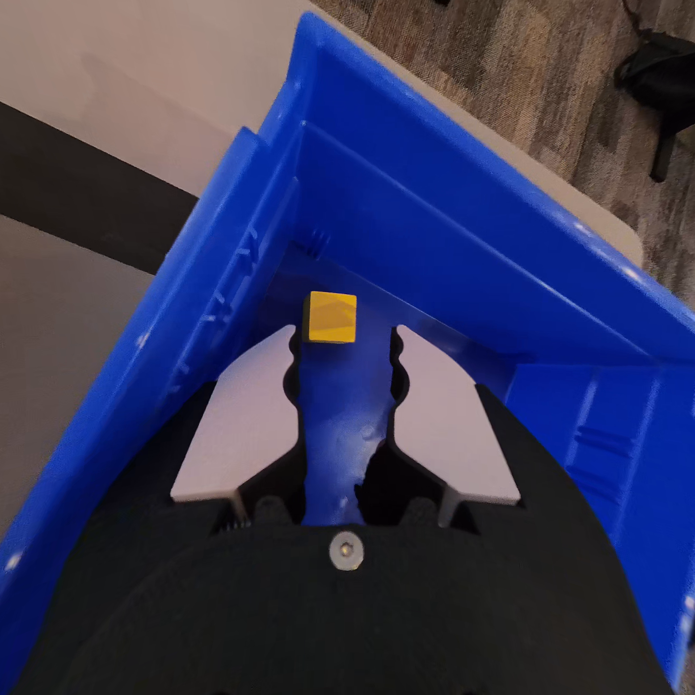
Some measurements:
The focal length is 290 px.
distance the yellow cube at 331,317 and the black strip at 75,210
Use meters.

0.134

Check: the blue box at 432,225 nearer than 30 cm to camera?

Yes

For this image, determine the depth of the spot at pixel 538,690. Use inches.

1.4

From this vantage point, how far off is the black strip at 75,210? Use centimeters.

14.1

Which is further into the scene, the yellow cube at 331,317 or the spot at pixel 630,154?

spot at pixel 630,154

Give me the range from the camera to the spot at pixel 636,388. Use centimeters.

15.1

